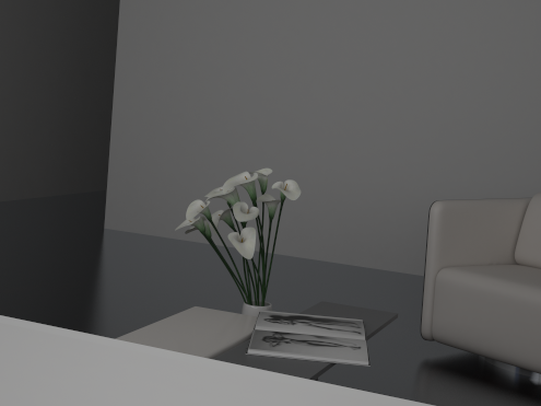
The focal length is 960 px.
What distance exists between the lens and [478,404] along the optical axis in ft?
11.9

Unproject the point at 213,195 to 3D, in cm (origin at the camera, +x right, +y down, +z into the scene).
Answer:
(-21, -3, 347)

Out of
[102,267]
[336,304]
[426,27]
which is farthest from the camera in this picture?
[426,27]

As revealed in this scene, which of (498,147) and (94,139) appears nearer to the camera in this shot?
(498,147)

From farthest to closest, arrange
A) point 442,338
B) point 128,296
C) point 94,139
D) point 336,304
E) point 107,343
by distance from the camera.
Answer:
point 94,139 > point 128,296 > point 442,338 > point 336,304 > point 107,343

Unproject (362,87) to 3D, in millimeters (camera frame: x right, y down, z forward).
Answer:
(596, -754, 6238)

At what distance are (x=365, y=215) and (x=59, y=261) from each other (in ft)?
6.47

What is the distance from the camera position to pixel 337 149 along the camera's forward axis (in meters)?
6.34

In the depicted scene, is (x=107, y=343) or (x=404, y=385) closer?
(x=107, y=343)

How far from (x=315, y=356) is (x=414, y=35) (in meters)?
3.65

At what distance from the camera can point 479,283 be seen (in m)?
4.05

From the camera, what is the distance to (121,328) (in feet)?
14.0

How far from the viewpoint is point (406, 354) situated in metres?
4.24

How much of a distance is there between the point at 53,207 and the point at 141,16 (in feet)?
6.65

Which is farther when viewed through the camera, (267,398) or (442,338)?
(442,338)

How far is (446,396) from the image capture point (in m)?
3.68

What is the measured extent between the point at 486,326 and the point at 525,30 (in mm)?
2446

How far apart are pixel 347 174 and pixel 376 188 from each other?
0.22 m

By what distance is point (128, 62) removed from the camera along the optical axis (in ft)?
22.7

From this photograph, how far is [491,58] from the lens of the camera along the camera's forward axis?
19.3ft

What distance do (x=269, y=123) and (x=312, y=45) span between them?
1.97 ft

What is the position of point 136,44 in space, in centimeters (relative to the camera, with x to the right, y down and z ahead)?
(-98, -115, 689)

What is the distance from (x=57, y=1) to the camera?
8.50 meters
